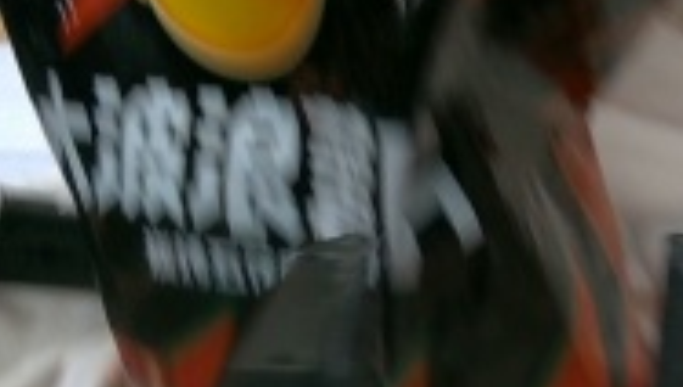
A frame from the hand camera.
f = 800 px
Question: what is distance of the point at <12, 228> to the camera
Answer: 244mm

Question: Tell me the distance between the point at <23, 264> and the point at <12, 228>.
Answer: 11mm

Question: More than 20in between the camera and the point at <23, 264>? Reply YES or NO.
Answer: NO

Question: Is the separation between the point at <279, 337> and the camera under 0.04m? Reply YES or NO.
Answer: NO

